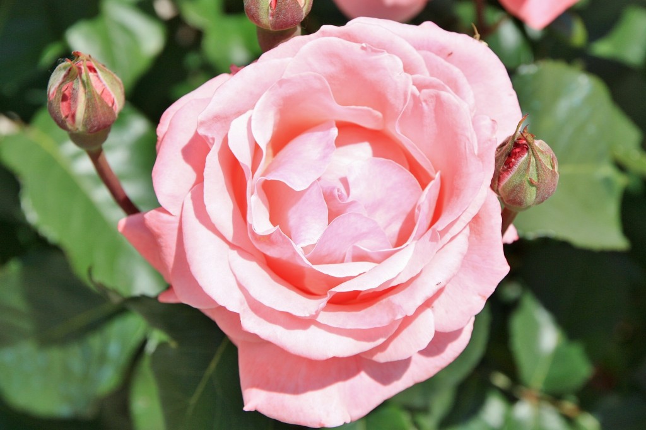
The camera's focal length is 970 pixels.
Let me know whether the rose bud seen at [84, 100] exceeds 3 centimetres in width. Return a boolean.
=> False
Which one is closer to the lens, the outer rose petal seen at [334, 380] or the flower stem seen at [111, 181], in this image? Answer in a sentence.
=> Between the outer rose petal seen at [334, 380] and the flower stem seen at [111, 181], the one that comes first in depth is the outer rose petal.
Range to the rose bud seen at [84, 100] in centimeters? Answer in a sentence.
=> The z-distance from the camera to the rose bud seen at [84, 100] is 23.1 centimetres.
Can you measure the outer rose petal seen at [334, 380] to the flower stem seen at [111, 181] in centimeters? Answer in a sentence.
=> Going straight from the outer rose petal seen at [334, 380] to the flower stem seen at [111, 181] covers 8.1 centimetres.
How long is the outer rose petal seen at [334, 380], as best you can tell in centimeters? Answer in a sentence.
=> The estimated length of the outer rose petal seen at [334, 380] is 5.1 centimetres.
